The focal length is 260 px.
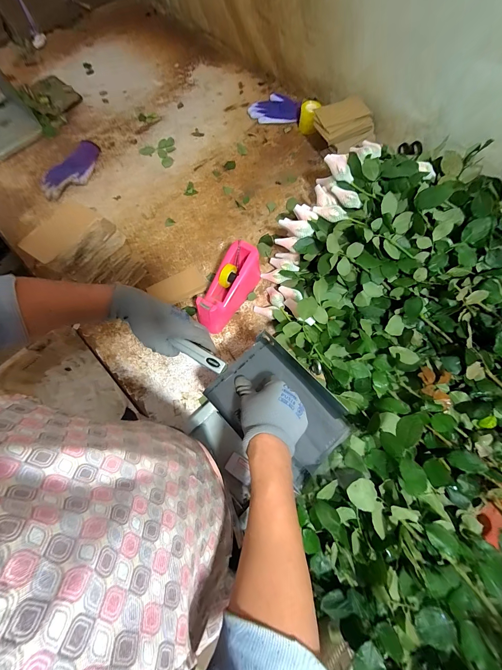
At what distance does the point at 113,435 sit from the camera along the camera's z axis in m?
0.285

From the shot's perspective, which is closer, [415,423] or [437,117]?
[415,423]

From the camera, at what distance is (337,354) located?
567 mm

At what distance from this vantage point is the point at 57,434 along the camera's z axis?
0.238 meters

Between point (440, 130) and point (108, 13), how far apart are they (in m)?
1.239

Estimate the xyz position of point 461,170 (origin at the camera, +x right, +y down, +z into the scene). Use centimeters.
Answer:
(48.0, -37.5, 60.5)

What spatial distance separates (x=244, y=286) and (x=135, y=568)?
517mm

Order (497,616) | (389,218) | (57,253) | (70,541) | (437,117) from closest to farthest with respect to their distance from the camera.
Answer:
1. (70,541)
2. (497,616)
3. (57,253)
4. (389,218)
5. (437,117)

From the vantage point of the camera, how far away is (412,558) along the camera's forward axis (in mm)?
360

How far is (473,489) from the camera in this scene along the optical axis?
0.499 meters

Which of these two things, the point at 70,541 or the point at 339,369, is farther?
the point at 339,369

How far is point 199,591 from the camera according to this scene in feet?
0.915

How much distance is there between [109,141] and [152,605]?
3.517ft

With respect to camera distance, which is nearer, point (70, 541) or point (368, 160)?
point (70, 541)

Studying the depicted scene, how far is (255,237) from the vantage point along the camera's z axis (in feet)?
2.390

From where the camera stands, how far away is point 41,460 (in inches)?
8.00

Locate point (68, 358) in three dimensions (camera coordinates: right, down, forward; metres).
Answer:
(-0.836, 0.107, 1.216)

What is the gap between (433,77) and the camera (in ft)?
2.079

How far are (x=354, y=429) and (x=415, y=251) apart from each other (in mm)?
405

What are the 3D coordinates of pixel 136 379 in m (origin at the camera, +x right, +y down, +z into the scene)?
(-0.258, 0.100, 0.599)

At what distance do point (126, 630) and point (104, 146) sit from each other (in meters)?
1.071

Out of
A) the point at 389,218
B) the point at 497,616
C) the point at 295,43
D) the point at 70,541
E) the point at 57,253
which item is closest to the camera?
the point at 70,541

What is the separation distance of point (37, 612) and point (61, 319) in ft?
1.083
